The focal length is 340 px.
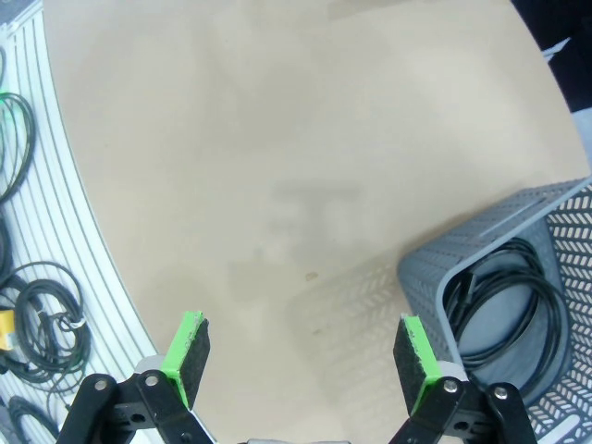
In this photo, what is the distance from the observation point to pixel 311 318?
1.100 feet

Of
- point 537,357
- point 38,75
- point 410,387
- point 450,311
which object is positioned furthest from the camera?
point 38,75

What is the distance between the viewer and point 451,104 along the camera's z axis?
32.2 centimetres

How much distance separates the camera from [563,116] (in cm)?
32.1

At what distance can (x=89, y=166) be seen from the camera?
1.072 feet

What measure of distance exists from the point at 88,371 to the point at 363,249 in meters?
0.524

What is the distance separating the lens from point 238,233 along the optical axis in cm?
33.1

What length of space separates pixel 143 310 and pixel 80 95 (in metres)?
0.265

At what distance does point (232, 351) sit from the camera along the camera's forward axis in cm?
33.8

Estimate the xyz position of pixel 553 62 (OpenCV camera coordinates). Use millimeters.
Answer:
(602, -391, 545)

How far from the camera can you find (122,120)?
32.4 cm

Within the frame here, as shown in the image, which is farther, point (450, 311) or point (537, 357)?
point (537, 357)

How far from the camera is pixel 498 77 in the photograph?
1.049ft

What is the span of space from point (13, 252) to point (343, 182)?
613 millimetres

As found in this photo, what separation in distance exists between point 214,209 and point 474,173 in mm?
279

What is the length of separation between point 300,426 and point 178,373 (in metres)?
0.314

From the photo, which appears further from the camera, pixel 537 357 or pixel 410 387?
pixel 537 357

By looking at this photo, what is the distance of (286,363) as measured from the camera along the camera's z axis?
338 millimetres

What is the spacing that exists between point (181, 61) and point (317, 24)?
153 millimetres

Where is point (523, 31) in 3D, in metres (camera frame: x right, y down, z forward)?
(0.301, -0.262, 0.315)

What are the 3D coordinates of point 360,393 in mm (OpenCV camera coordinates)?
(72, 182, 340)

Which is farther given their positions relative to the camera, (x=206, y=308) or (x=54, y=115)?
(x=54, y=115)

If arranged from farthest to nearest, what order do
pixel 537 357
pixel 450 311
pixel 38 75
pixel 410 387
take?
1. pixel 38 75
2. pixel 537 357
3. pixel 450 311
4. pixel 410 387
